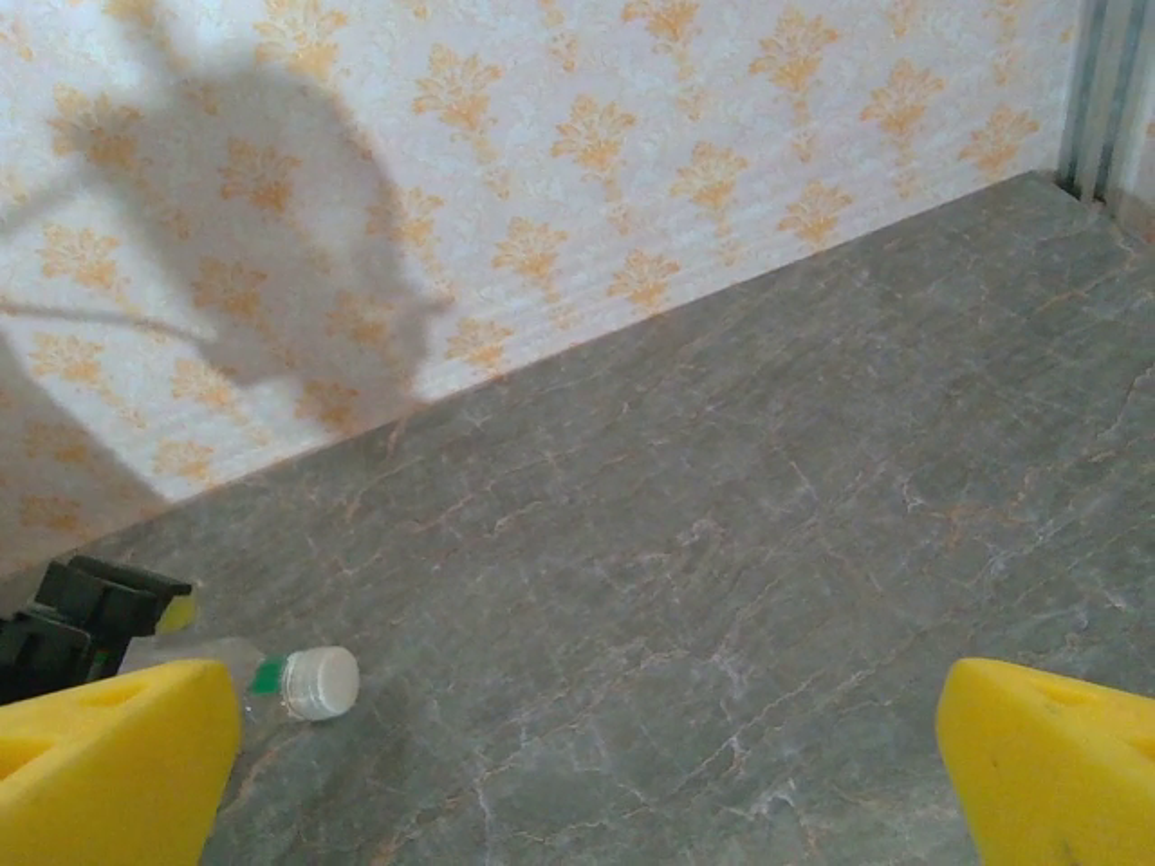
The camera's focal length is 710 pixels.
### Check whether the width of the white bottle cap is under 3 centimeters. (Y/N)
N

